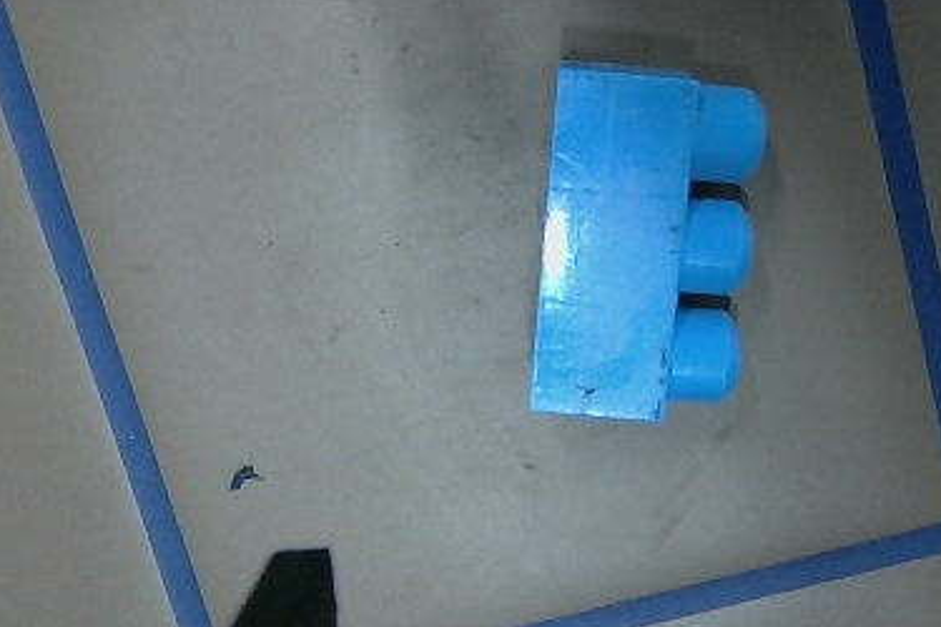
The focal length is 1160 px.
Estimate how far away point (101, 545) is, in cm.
35.1
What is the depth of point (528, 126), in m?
0.335
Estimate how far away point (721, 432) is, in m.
0.352
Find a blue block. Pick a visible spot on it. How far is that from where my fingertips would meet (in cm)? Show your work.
Where the fingertips would meet: pixel (696, 570), depth ≈ 16.0 cm
Blue block: pixel (641, 134), depth ≈ 30.5 cm
Ahead = object depth − fingertip depth = 30.5 − 16.0 = 14.5 cm
Right of the fingertips ≈ -0.3 cm
Down from the fingertips ≈ -6.2 cm
Total distance = √(ahead² + right² + down²) = √(14.5² + (-0.3)² + (-6.2)²) = 15.8 cm
